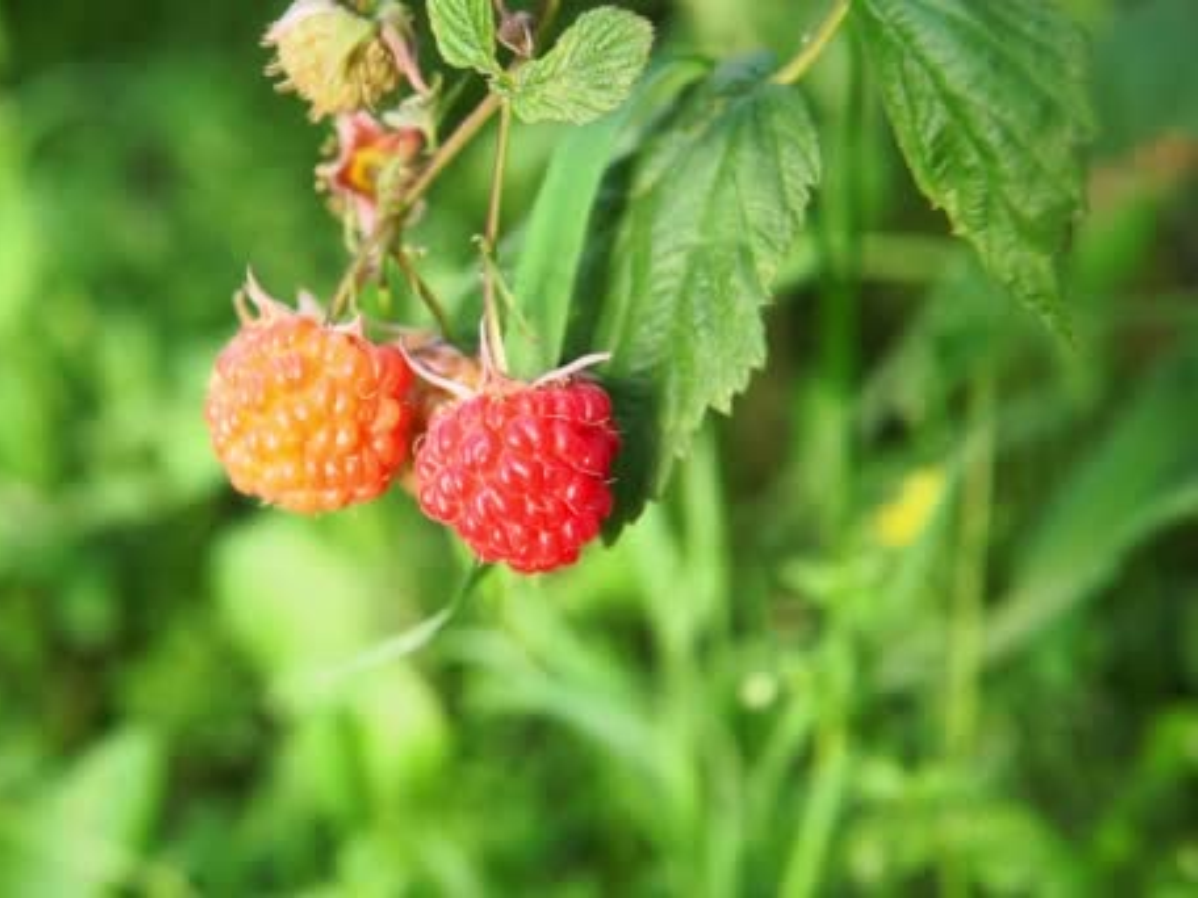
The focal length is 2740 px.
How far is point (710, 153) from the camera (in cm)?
24.0
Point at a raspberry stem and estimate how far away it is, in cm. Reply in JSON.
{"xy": [495, 245], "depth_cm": 24.9}
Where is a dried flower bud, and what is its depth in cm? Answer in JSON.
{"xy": [369, 169], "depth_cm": 24.3}
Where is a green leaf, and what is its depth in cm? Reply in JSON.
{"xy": [702, 266], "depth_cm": 23.5}
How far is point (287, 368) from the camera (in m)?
0.236
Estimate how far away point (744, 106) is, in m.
0.242
